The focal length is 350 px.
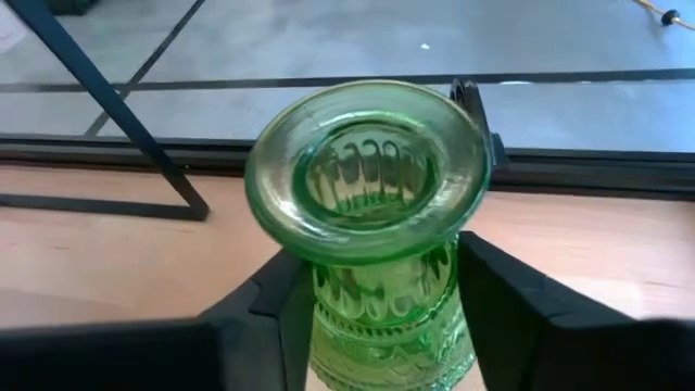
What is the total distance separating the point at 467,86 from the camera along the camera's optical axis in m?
0.217

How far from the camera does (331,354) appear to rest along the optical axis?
0.360 feet

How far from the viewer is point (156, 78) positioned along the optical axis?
6.361ft

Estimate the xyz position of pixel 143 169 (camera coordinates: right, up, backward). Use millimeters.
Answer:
(-151, 17, -261)

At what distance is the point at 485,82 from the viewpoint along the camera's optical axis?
1545 mm

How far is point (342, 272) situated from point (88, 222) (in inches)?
9.06

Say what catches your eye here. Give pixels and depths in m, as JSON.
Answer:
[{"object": "green vase", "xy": [369, 206], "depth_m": 0.094}]

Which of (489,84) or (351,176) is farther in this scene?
(489,84)

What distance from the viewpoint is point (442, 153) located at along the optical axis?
86 millimetres

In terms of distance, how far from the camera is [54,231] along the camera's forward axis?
0.238 m

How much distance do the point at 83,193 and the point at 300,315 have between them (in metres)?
0.255

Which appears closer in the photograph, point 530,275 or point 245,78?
point 530,275

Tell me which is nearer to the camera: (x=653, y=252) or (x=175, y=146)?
(x=653, y=252)

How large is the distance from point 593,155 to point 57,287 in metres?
0.332

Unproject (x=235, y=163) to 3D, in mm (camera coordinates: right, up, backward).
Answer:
(-77, 20, -245)

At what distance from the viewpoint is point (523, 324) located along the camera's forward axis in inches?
2.58

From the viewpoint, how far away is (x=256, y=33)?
2082mm

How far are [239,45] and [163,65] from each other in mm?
451
